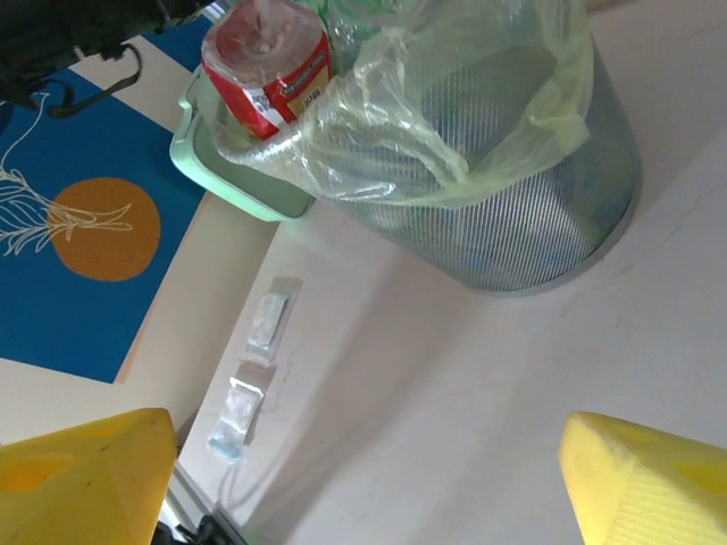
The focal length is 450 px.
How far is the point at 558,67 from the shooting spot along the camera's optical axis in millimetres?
255

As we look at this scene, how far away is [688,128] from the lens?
37.6cm

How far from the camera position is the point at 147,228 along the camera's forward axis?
726mm

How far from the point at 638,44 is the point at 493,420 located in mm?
398

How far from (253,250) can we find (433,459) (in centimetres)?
56.1

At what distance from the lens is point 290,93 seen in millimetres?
224

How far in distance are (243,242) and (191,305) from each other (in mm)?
150

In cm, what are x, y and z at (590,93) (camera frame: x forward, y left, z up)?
(28.0, -14.5, 11.3)

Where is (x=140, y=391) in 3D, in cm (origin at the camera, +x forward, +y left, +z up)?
(74.2, 37.0, -19.9)

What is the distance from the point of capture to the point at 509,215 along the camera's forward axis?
1.065 feet

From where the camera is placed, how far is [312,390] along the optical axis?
0.569 m

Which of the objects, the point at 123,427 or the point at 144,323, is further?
the point at 144,323

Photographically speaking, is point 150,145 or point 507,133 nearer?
point 507,133

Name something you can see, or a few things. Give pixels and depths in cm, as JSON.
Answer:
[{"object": "bag", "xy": [454, 125], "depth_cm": 24.8}]

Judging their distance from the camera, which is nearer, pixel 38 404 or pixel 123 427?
pixel 123 427

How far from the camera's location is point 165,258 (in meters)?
0.749

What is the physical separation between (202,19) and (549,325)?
2.435 ft

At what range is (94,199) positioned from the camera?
0.674 metres
